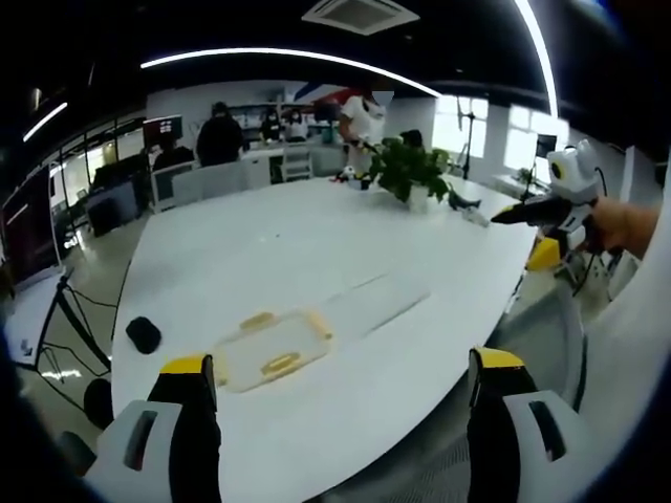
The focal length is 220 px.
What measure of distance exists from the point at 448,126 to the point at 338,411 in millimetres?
6118

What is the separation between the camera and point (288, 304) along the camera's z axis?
412 mm

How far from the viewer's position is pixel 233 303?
0.40 metres

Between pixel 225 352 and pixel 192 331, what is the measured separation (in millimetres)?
90

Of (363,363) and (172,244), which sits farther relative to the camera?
(172,244)

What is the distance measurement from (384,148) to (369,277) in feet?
1.96

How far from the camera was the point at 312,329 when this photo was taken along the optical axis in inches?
14.35

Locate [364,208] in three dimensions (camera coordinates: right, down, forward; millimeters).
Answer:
(94, -178, 884)

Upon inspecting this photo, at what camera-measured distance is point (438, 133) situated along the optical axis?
4.77 m

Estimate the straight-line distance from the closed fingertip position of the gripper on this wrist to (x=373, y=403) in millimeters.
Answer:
207

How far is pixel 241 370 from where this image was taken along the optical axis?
27.9 cm

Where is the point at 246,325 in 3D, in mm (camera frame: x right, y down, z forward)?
(-160, 124, 340)

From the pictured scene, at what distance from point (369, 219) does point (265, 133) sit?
12.250 ft

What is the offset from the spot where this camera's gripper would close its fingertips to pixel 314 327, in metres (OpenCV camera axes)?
(-0.044, 0.080, 0.243)

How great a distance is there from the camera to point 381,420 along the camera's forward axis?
0.23 meters

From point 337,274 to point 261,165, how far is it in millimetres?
2550

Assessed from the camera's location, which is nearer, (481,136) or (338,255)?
(338,255)

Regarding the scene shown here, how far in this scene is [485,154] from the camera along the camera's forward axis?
4146 millimetres

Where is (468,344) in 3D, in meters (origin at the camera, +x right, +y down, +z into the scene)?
(0.231, 0.167, 0.331)

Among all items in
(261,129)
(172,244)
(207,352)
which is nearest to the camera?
(207,352)

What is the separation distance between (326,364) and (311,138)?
15.272ft

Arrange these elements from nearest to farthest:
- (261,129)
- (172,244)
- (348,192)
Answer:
(172,244)
(348,192)
(261,129)

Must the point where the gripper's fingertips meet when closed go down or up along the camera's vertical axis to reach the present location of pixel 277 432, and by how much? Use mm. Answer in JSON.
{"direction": "down", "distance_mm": 179}

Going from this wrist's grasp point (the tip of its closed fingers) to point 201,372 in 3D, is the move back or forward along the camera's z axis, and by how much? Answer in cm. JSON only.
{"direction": "back", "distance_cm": 5.3}

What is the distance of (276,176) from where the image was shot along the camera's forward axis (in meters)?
2.84

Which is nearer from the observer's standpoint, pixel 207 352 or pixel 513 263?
pixel 207 352

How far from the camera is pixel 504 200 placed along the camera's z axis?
1289mm
